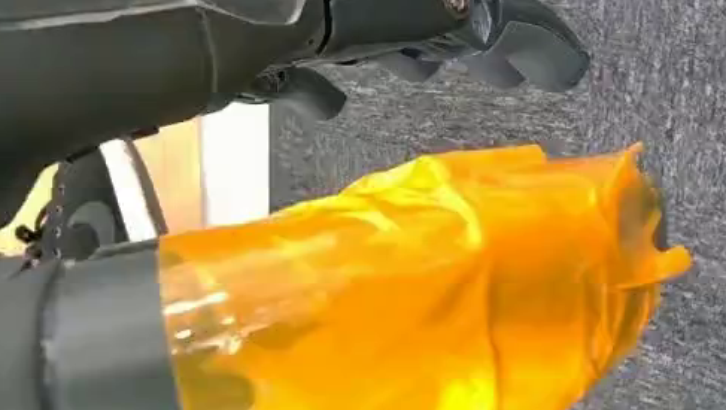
What's the distance from my viewpoint to the spot at pixel (671,155) in inches? Reply in plain English.
Answer: Around 22.6 in.
Give me the range from the camera to the spot at pixel (616,96). Use inches. Reply in plain English.
Answer: The spot at pixel (616,96) sits about 23.8 in away.
Depth to the spot at pixel (264,205), please. Use inches. Reply in plain English.
Answer: Approximately 40.2 in.
What's the z-distance of the spot at pixel (693,137) from the camera in inches? Reply in plain English.
Answer: Roughly 21.9 in.
How much distance lies between the spot at pixel (264,205) and the spot at pixel (625,121), point to point in inches? Reply in plain English.
Answer: I'd say 23.2 in.
the spot at pixel (525,100) vs the spot at pixel (696,400), which is further away
Reply in plain English.
Answer: The spot at pixel (525,100), by depth.
I want to know how far the spot at pixel (625,121) is from the camera. Use inches. Reply in plain English.
Answer: Roughly 23.7 in from the viewpoint.
